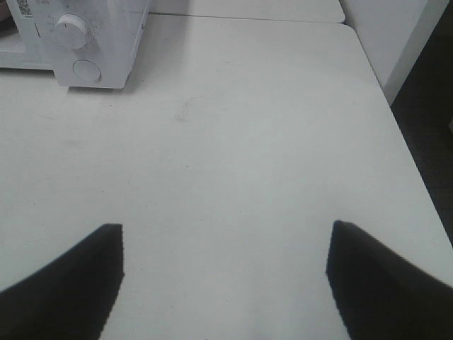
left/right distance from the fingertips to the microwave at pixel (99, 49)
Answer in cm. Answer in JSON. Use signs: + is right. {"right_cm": -15.6}
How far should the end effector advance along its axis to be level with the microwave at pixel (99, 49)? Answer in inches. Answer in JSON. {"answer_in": 15.0}
